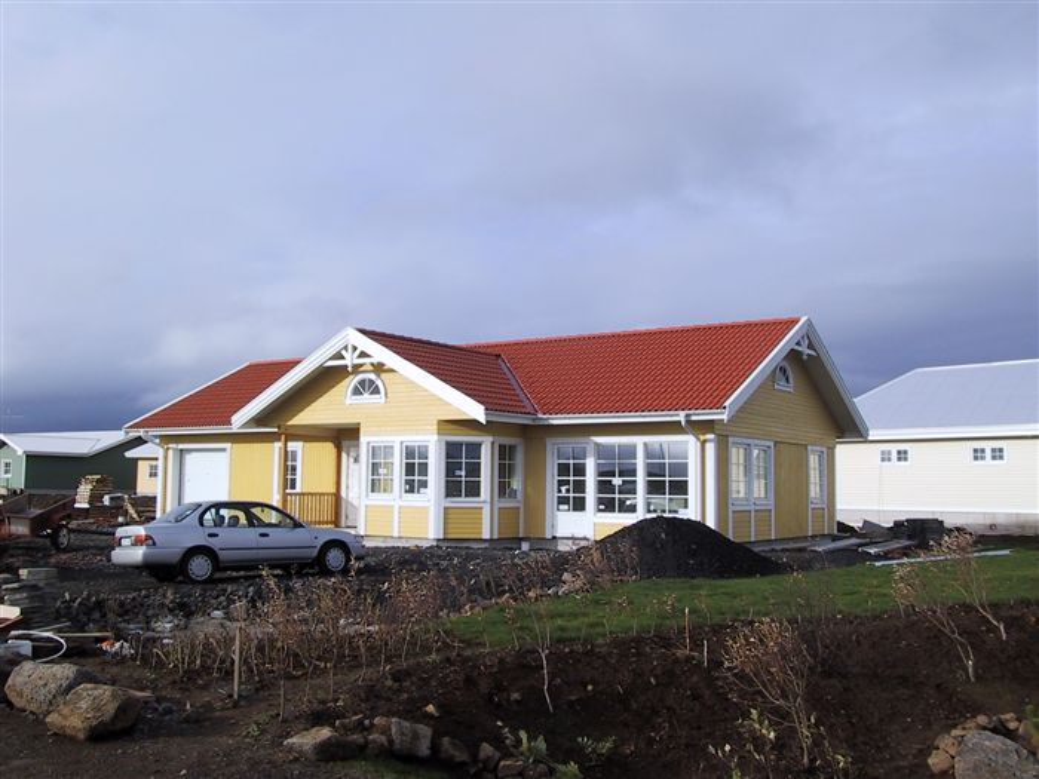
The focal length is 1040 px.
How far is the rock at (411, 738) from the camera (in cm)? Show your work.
Endpoints: (389, 738), (433, 738)
True size ≈ 29.5 cm
Size in the image = 433 - 389 = 44 px
Depth = focal length × true size / size in the image = 1040 × 29.5 / 44 = 697.3 cm
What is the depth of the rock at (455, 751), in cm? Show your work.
Endpoints: (435, 751), (469, 751)
True size ≈ 22.9 cm
Size in the image = 469 - 435 = 34 px
Depth = focal length × true size / size in the image = 1040 × 22.9 / 34 = 700.5 cm
